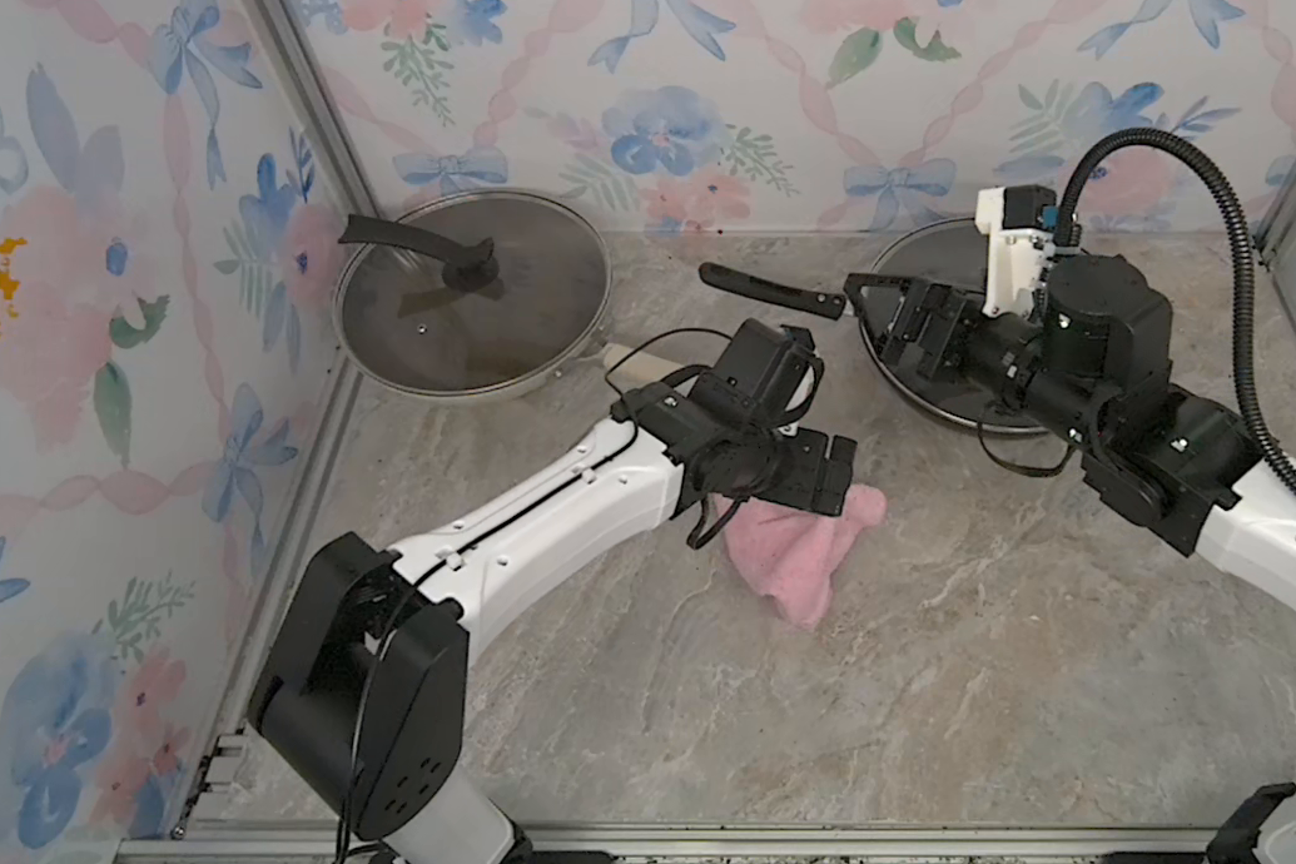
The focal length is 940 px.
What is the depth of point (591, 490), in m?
0.546
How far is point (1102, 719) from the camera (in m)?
0.856
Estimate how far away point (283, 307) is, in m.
1.062
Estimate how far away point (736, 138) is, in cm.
115.8
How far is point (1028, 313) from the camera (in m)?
0.683
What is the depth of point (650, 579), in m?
0.939
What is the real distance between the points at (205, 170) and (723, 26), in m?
0.545
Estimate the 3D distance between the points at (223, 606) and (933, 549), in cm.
71.8
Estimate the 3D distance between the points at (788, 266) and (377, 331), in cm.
50.2
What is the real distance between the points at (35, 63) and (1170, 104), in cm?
110.3
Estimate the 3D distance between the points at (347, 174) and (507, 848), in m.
0.825
